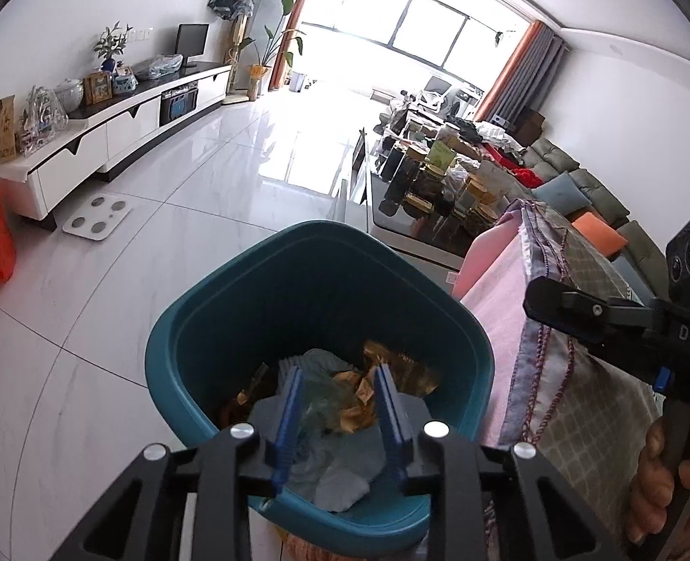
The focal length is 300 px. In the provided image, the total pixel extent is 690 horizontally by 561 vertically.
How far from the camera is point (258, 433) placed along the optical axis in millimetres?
72

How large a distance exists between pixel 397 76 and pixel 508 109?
5.826 feet

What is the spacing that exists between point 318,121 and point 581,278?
2703 mm

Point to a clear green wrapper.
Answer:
[326, 398]

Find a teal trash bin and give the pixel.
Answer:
(243, 316)

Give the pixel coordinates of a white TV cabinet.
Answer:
[98, 132]

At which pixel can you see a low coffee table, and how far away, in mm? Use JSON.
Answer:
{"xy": [411, 237], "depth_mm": 859}

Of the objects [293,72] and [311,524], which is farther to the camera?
[293,72]

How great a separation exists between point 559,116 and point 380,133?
2478 millimetres

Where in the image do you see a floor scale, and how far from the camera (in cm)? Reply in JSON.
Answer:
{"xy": [96, 214], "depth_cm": 93.2}

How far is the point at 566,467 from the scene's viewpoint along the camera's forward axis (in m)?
0.09

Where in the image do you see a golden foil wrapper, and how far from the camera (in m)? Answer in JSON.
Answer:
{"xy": [403, 369], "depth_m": 0.250}

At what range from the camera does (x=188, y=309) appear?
0.17 metres

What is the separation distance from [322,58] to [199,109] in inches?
104.99

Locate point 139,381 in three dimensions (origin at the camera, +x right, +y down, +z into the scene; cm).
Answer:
(-56.2, 26.7, 63.3)

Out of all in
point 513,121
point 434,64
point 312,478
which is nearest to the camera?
point 312,478

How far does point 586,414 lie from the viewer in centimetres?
11.4

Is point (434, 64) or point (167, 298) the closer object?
point (167, 298)

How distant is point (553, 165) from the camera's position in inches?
78.13

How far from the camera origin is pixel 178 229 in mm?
1055

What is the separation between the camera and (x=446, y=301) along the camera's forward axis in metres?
0.23

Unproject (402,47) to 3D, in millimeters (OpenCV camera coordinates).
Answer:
(850, -3467, 3329)

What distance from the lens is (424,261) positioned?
81.3 cm
